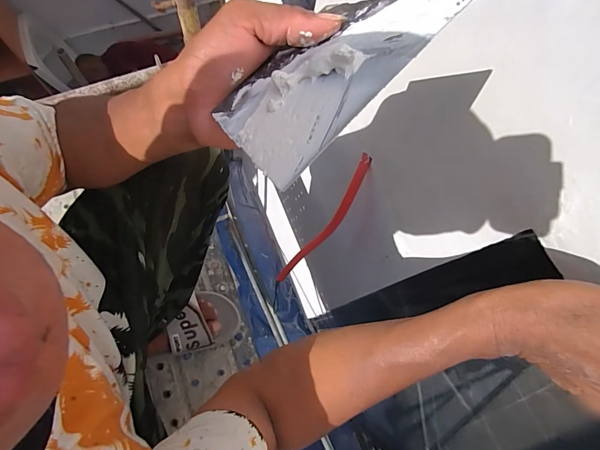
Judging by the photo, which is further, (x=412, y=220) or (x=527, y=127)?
(x=412, y=220)

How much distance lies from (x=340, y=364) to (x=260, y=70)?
0.822ft

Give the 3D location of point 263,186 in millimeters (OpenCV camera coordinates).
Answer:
(-301, -299, 2668)

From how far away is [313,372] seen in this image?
0.324m

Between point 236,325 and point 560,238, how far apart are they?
511 millimetres

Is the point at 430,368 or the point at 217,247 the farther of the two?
the point at 217,247

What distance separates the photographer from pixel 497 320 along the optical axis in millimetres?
268

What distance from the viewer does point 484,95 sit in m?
0.378

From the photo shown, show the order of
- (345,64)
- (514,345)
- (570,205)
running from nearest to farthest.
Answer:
(345,64), (514,345), (570,205)

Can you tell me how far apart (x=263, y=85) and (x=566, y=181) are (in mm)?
277

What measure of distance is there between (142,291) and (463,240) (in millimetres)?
421

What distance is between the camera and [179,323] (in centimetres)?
61.3

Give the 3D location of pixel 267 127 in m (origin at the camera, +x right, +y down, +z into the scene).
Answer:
(-0.019, -0.053, 0.188)

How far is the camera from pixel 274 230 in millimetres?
2670

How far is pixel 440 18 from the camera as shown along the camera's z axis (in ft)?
0.613

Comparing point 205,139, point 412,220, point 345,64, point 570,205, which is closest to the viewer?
point 345,64

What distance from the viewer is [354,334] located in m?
0.328

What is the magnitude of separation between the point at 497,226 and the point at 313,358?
26.4 centimetres

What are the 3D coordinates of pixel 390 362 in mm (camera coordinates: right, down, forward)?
(73, 114, 297)

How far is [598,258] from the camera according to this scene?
321mm

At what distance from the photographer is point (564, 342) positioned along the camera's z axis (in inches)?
9.59

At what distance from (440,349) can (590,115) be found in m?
0.216
